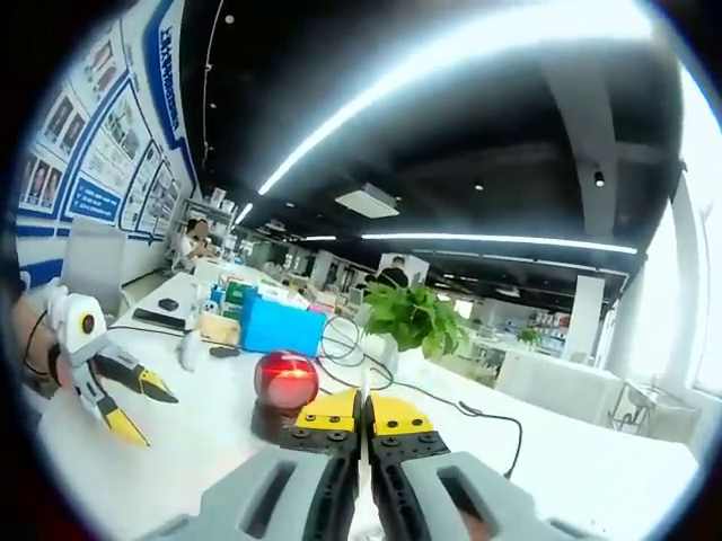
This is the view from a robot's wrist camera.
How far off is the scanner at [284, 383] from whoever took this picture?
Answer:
Depth: 27.3 cm.
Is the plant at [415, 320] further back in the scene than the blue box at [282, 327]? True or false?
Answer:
True.
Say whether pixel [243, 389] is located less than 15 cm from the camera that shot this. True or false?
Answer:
False.
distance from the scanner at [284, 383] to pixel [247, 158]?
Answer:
It's about 467.1 cm.
